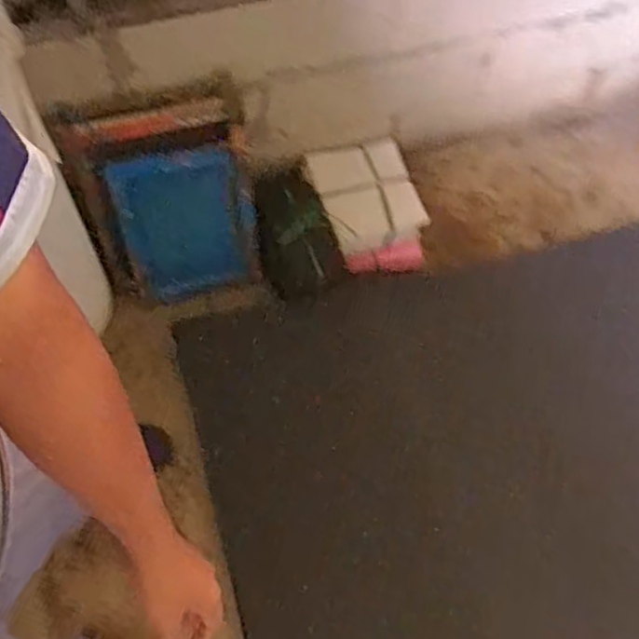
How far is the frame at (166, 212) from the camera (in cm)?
153.7
